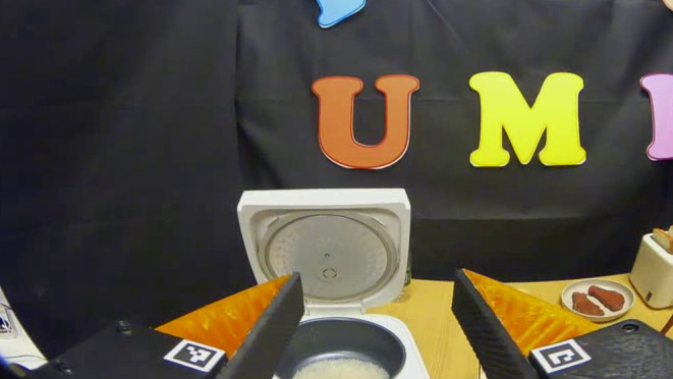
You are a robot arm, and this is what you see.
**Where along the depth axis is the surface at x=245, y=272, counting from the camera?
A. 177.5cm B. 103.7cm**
B

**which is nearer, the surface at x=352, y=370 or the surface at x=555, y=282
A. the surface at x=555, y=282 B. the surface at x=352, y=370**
B

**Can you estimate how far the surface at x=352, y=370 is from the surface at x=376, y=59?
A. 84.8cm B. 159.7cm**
A

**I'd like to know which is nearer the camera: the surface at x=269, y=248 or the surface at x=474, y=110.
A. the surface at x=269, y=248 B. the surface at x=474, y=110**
A

